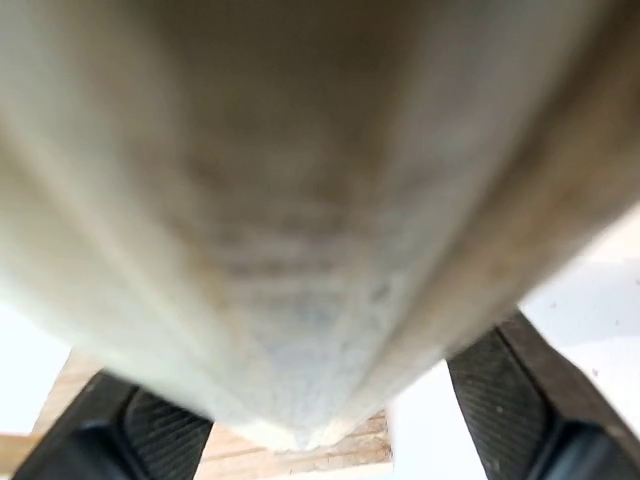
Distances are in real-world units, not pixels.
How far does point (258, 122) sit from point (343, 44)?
0.041 ft

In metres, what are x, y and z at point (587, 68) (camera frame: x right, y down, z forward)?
(0.031, -0.023, 0.035)

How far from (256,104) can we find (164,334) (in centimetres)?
4.0

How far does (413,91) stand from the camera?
0.034m

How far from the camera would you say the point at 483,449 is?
70mm

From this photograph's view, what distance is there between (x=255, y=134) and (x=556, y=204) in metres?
0.043

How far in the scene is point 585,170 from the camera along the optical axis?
4.1 cm

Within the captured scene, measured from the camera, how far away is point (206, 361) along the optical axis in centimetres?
5.5

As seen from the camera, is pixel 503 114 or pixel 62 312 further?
pixel 62 312

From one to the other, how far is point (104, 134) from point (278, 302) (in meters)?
0.032

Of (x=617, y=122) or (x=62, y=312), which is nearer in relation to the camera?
(x=617, y=122)

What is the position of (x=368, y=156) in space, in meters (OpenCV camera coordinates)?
(0.005, -0.013, 0.037)

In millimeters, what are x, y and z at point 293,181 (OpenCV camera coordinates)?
(-4, -10, 38)

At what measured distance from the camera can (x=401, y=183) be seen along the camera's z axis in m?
0.038

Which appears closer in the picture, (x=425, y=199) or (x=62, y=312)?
(x=425, y=199)

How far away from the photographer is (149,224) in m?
0.043

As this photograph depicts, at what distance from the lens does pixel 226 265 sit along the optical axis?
1.76 inches

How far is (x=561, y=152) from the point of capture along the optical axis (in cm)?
3.9

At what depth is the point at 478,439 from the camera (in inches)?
2.86
